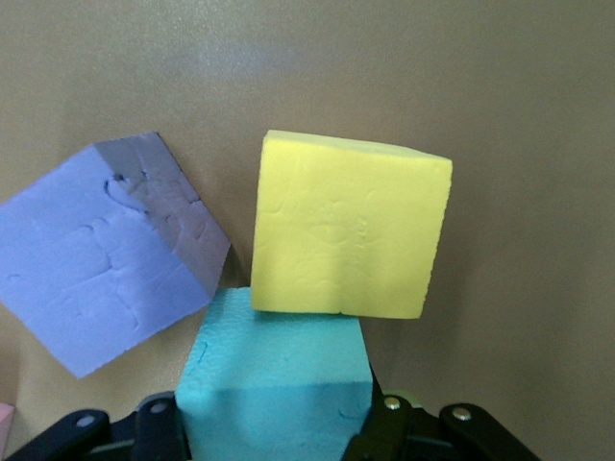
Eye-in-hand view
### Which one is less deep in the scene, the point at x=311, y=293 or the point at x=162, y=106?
point at x=311, y=293

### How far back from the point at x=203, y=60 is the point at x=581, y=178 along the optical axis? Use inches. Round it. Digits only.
1

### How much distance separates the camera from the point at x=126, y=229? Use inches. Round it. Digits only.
5

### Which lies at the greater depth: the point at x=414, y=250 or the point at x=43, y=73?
point at x=43, y=73

